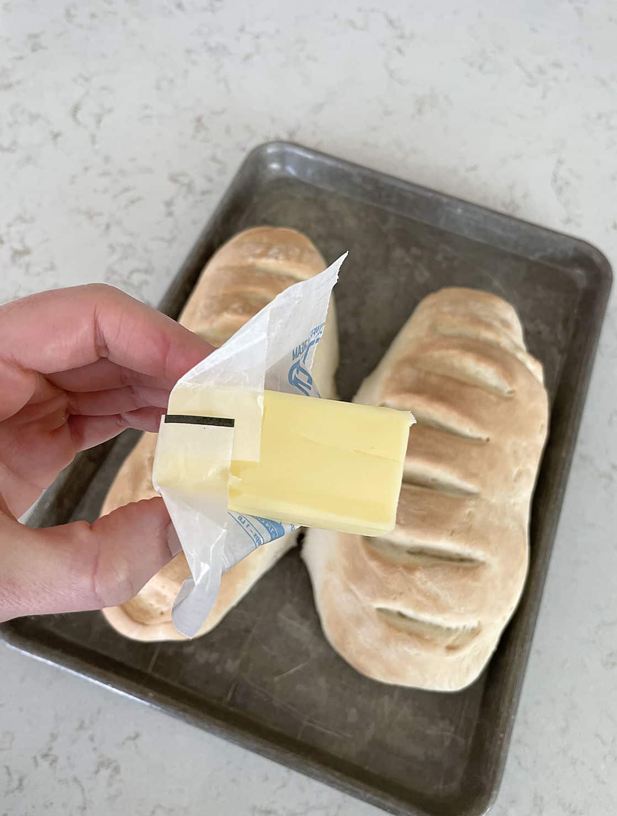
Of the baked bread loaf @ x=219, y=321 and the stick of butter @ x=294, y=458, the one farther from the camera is the baked bread loaf.
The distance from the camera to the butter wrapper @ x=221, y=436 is 30.1 centimetres.
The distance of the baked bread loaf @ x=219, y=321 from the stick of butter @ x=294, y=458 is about 18.4 centimetres.
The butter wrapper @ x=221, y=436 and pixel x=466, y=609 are 19.8 centimetres apart.
